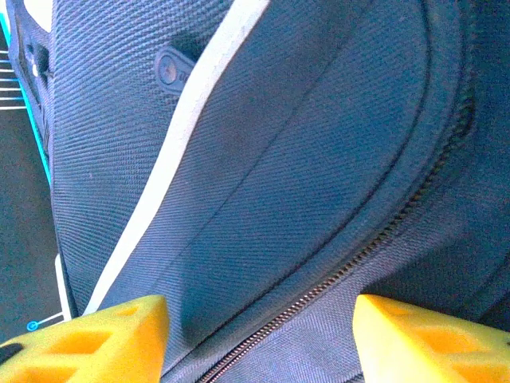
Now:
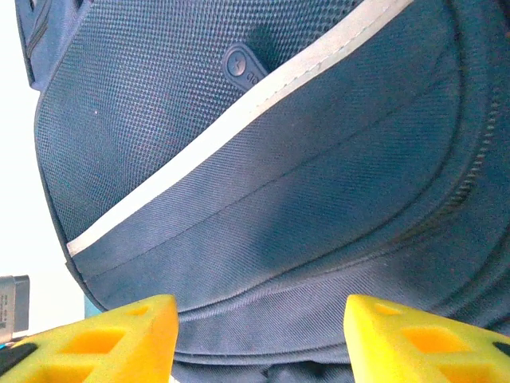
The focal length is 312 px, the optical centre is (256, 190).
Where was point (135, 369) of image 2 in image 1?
on the gripper
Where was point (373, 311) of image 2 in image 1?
on the gripper
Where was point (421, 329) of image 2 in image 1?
on the gripper
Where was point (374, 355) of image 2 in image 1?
on the gripper
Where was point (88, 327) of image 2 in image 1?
on the gripper
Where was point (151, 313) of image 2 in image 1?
on the gripper
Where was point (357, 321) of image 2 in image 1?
on the gripper
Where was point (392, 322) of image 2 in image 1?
on the gripper
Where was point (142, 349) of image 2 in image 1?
on the gripper
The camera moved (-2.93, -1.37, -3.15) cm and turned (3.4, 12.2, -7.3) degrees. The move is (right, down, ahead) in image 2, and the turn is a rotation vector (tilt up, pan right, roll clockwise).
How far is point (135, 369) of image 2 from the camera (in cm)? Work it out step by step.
Match in image 1: it moves with the camera, so can't triangulate
Depth by eye ~ 6.5 cm
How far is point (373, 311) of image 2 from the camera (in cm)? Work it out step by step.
Match in image 1: it moves with the camera, so can't triangulate
Depth by eye ~ 7.8 cm
